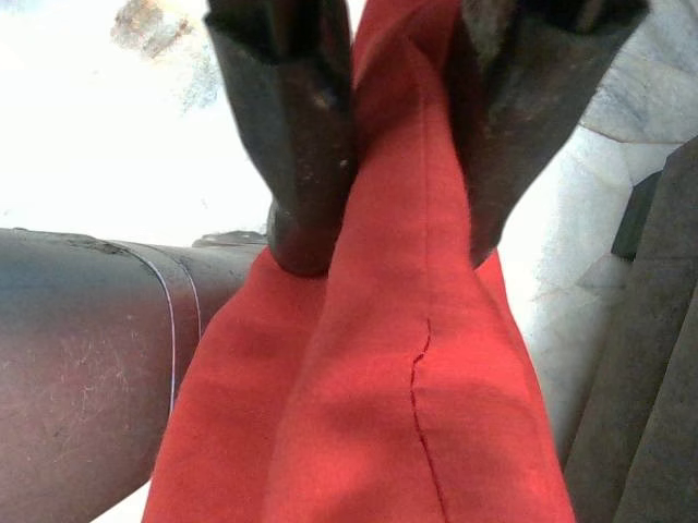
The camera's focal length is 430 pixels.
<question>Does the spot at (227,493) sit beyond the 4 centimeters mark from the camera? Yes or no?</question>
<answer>yes</answer>
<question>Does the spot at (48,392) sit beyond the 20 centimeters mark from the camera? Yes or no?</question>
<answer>no</answer>
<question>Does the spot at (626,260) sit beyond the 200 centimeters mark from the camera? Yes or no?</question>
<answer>no</answer>
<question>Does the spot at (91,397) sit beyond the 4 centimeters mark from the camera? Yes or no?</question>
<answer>yes</answer>
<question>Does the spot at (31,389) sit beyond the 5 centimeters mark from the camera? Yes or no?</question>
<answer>yes</answer>
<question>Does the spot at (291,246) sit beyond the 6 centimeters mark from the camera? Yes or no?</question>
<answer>yes</answer>
